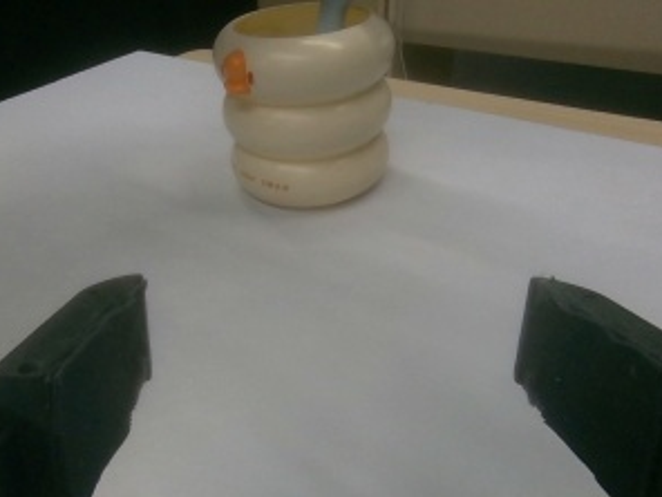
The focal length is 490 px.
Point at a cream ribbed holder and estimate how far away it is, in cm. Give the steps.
Position in the image: (307, 106)
Endpoints: (224, 105), (390, 105)
Apparent size = 390 - 224 = 166 px
Physical size: about 9.6 cm
Depth = focal length * physical size / apparent size = 490 * 9.6 / 166 = 28.3 cm
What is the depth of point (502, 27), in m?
1.483
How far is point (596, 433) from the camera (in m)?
0.077
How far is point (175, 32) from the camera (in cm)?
110.7
